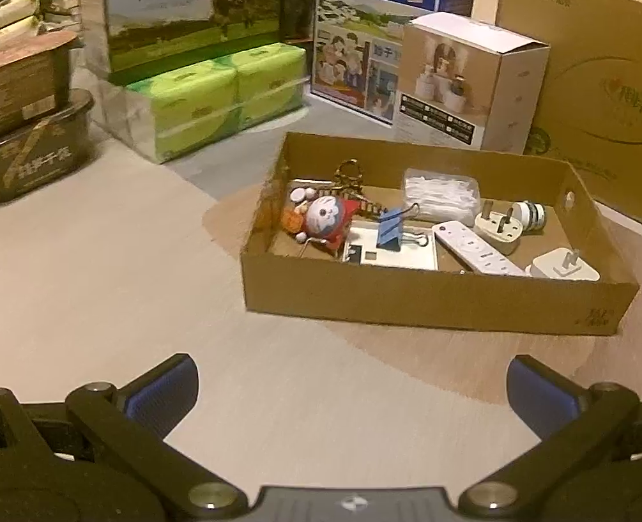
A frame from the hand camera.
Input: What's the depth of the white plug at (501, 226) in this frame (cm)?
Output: 45.8 cm.
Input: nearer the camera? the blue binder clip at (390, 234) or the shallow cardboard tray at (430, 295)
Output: Looks like the shallow cardboard tray.
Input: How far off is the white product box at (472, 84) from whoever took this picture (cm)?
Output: About 47.0 cm.
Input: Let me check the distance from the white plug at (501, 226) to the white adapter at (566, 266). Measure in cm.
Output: About 8.3 cm apart.
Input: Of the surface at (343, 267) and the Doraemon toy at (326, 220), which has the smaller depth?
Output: The surface at (343, 267) is closer to the camera.
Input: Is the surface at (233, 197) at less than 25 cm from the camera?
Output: no
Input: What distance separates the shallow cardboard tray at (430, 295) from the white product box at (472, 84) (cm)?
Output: roughly 25.4 cm
